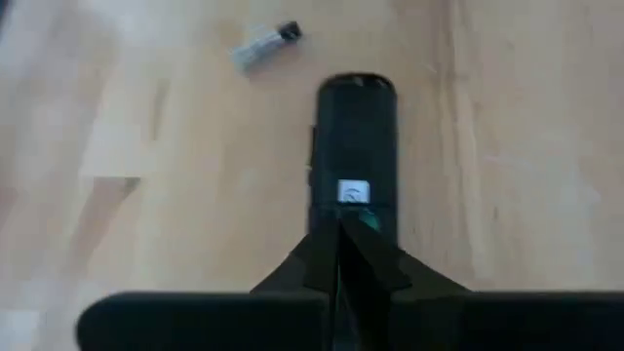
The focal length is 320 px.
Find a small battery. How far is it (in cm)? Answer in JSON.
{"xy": [248, 54], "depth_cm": 18.8}
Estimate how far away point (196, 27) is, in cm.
20.0
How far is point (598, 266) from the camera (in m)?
0.128
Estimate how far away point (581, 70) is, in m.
0.156
